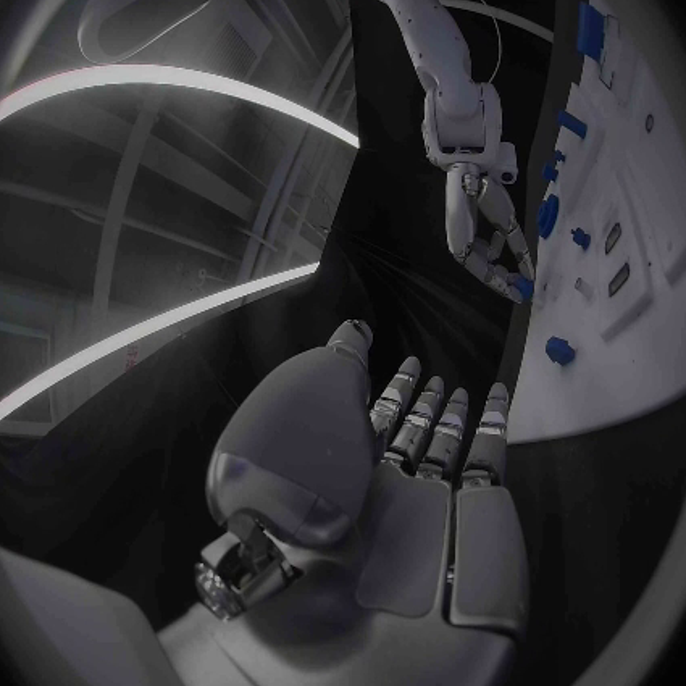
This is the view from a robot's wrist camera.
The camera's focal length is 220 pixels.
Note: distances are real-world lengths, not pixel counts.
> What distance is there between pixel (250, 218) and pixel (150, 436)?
About 238.1 centimetres
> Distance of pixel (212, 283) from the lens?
About 230.2 centimetres
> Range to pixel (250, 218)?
About 232.6 centimetres
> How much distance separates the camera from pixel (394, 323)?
About 106.2 centimetres
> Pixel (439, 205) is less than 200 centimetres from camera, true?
Yep
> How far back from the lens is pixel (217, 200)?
About 186.1 centimetres
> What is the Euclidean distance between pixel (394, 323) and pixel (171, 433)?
About 97.4 centimetres
